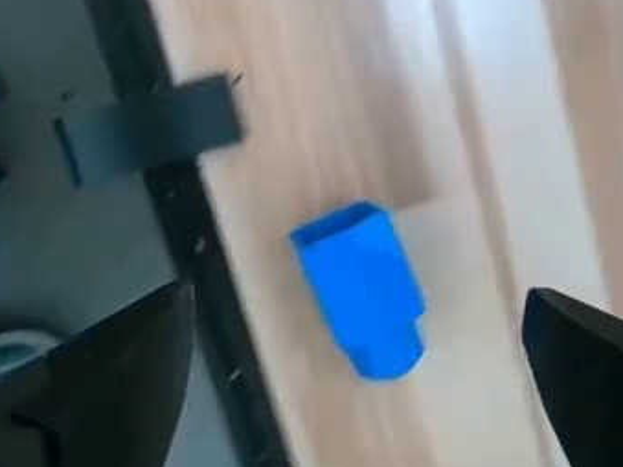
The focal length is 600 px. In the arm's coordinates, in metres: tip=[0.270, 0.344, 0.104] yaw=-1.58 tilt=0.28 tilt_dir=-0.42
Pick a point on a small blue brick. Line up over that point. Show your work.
Small blue brick: pixel (359, 287)
Going straight down, the gripper lands at: (309, 238)
Error right in the picture: about 0.016 m
Error up in the picture: about -0.016 m
Picture right, in the arm's axes = (cos(yaw), sin(yaw)) = (cos(-1.58), sin(-1.58)) = (-0.009, -1.000)
Picture up, in the arm's axes = (-sin(yaw), cos(yaw)) = (1.000, -0.009)
Move = error right * picture right + error up * picture up = 0.016 * (-0.009, -1.000) + (-0.016) * (1.000, -0.009) = (-0.016, -0.016) m
Goal = tip + move = (0.270, 0.344) + (-0.016, -0.016) = (0.254, 0.328) m
Distance to move = sqrt((-0.016)^2 + (-0.016)^2) = 0.023 m
Lined up before moving (within 0.02 m)? 0.023 >= 0.02, so no
